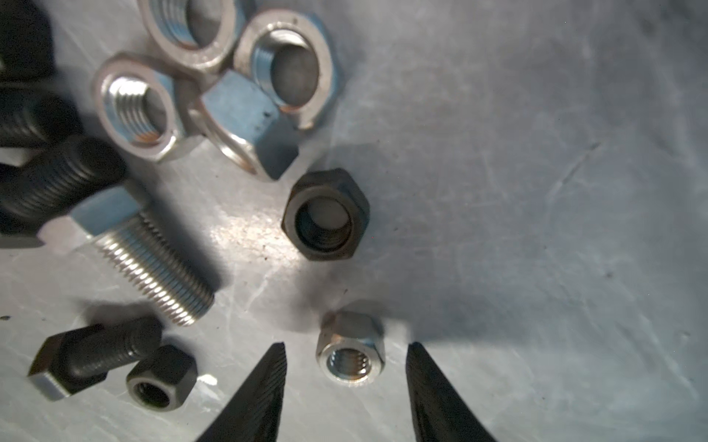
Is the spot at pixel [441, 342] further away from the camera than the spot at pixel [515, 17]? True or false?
True.
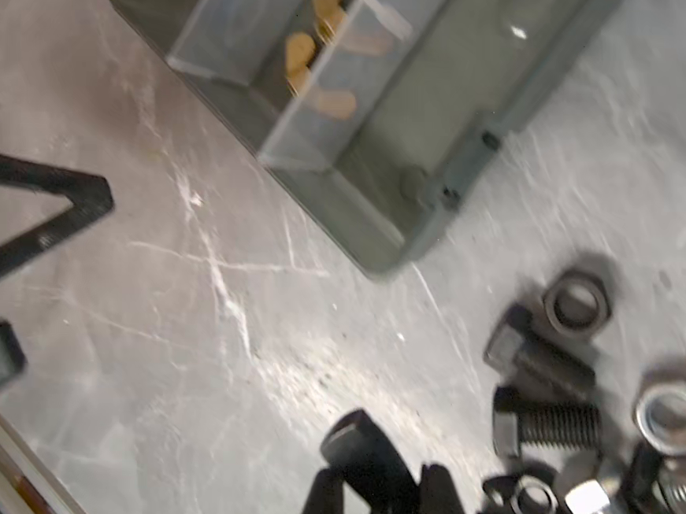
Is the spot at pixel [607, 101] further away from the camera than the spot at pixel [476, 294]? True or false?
False.
